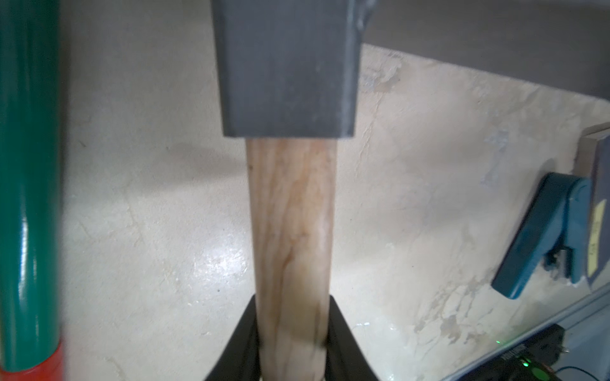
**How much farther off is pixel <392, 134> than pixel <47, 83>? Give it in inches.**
2.9

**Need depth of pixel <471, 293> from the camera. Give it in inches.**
10.0

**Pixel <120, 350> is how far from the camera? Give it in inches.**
6.2

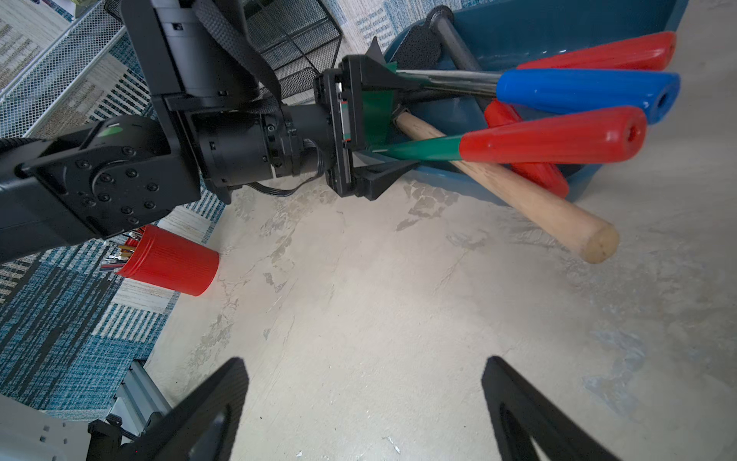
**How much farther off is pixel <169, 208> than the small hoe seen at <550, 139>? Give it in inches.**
1.4

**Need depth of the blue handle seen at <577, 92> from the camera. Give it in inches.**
6.6

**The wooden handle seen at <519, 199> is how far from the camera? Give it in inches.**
7.3

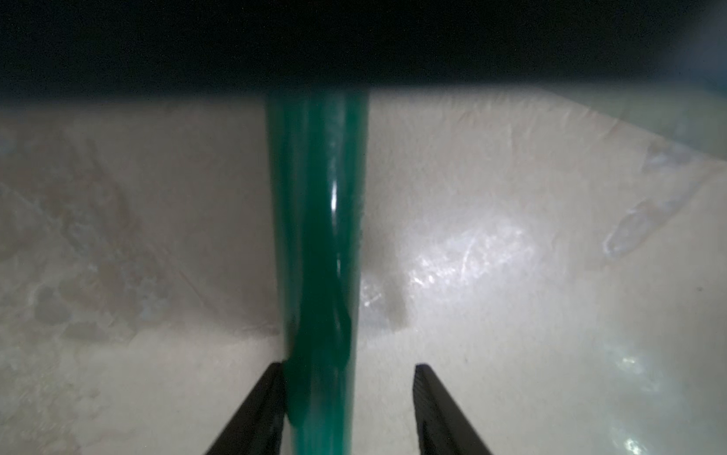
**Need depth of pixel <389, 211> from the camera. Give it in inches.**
3.7

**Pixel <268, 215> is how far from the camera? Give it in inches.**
3.6

